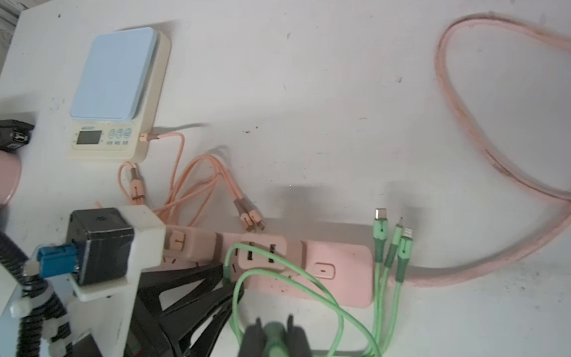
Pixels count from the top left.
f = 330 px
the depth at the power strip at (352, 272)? About 0.283 metres.
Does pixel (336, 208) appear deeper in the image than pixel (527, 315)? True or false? True
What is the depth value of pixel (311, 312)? Roughly 0.304 metres.
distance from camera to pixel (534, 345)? Its depth is about 0.244 metres.
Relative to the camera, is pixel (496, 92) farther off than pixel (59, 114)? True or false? False
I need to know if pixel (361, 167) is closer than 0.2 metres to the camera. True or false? False
